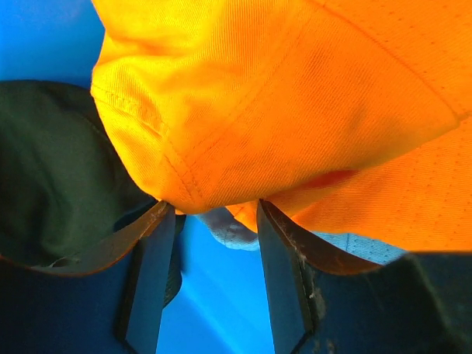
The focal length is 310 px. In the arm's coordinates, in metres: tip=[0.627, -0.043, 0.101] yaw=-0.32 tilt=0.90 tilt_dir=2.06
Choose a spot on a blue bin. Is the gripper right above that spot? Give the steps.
Blue bin: at (29, 28)
Going straight down, the gripper lands at: (214, 207)
Offset right in the picture ≈ -0.093 m
Offset up in the picture ≈ 0.086 m
Picture right, in the arm's axes = (cos(yaw), sin(yaw)) = (cos(-0.32), sin(-0.32)) = (0.949, -0.315)
Picture up, in the arm's axes = (-sin(yaw), cos(yaw)) = (0.315, 0.949)
Move = offset right × picture right + offset up × picture up = -0.093 × (0.949, -0.315) + 0.086 × (0.315, 0.949) = (-0.061, 0.111) m
Target = tip + move = (0.627, -0.043) + (-0.061, 0.111) = (0.566, 0.068) m
Distance to move = √((-0.061)² + 0.111²) = 0.127 m
Lined up (within 0.02 m)? 0.127 ≥ 0.02, so no
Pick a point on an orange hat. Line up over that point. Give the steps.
Orange hat: at (301, 82)
Going straight down, the gripper lands at: (214, 207)
Offset right in the picture ≈ 0.035 m
Offset up in the picture ≈ 0.059 m
Picture right, in the arm's axes = (cos(yaw), sin(yaw)) = (cos(-0.32), sin(-0.32)) = (0.949, -0.315)
Picture up, in the arm's axes = (-sin(yaw), cos(yaw)) = (0.315, 0.949)
Move = offset right × picture right + offset up × picture up = 0.035 × (0.949, -0.315) + 0.059 × (0.315, 0.949) = (0.052, 0.045) m
Target = tip + move = (0.627, -0.043) + (0.052, 0.045) = (0.679, 0.002) m
Distance to move = √(0.052² + 0.045²) = 0.069 m
Lined up before the move (within 0.02 m)? 0.069 ≥ 0.02, so no
